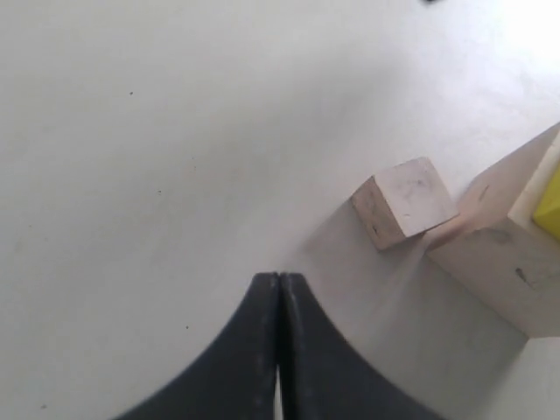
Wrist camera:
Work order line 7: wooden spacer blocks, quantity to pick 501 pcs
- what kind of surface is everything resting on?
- a plain, pale, flat surface with small dark specks
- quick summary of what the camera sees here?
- A small pale block sits next to a larger pale block or box with something yellow at the right edge, and a dark blurry shape pokes in from the bottom.
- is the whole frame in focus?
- No, the dark shape at the bottom is blurry while the surface and blocks are fairly sharp.
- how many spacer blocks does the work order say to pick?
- The work order says to pick 501 pcs.
- Where along the depth axis is the point at (551, 206), counting from the camera? Round it.
- 19 cm.
- How far apart, point to point, are the spot at pixel (240, 101) and the point at (503, 257)? Round it.
- 18 cm.
- I wonder if the spot at pixel (261, 56) is further away from the camera than the point at (503, 257). Answer yes or no.
- Yes.
